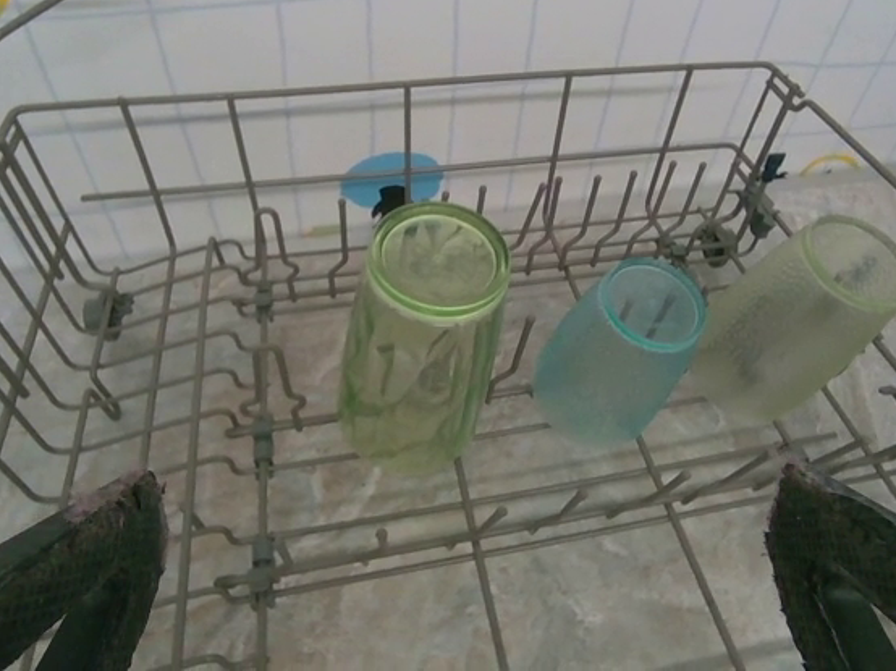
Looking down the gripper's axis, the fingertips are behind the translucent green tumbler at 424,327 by fifteen centimetres.
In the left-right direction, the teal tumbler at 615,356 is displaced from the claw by seven centimetres right.
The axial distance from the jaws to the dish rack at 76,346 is thirty-one centimetres.
